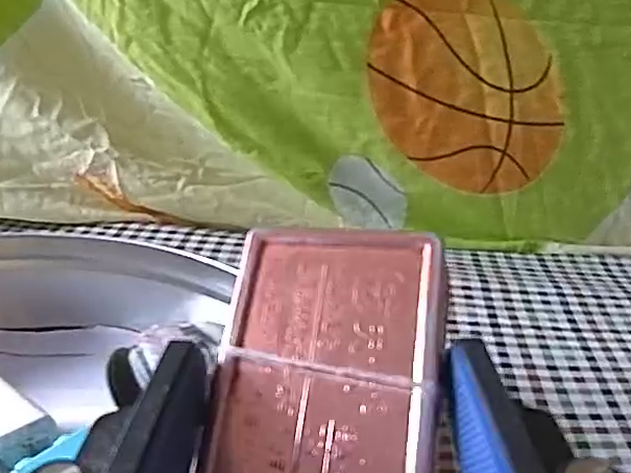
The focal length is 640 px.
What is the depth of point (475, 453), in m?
0.096
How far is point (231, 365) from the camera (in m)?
0.116
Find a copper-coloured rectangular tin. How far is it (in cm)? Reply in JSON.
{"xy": [316, 472], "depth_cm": 10.2}
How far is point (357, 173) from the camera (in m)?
0.489
